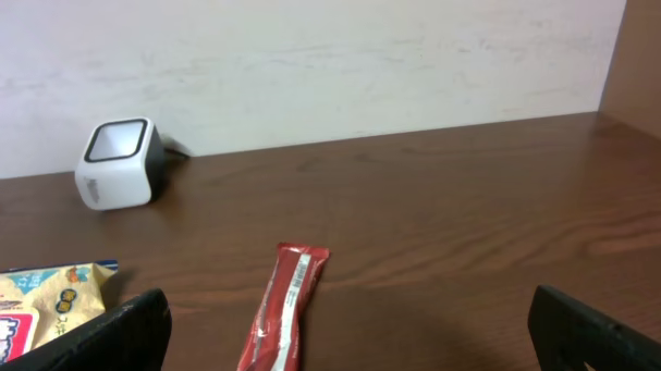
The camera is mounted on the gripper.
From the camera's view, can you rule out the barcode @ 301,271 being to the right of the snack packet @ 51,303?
no

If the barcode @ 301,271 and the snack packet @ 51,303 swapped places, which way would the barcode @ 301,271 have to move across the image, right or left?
left

